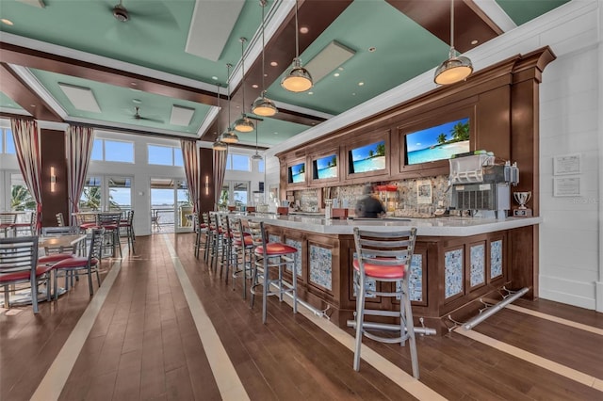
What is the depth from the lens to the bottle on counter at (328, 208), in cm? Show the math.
Edges: (328, 199), (328, 219)
True size across the line of sight ≈ 25.8 cm
Apparent size = 219 - 199 = 20 px
Focal length ≈ 250 px
Distance from the camera = focal length · true size / apparent size = 250 · 25.8 / 20 = 322.5 cm
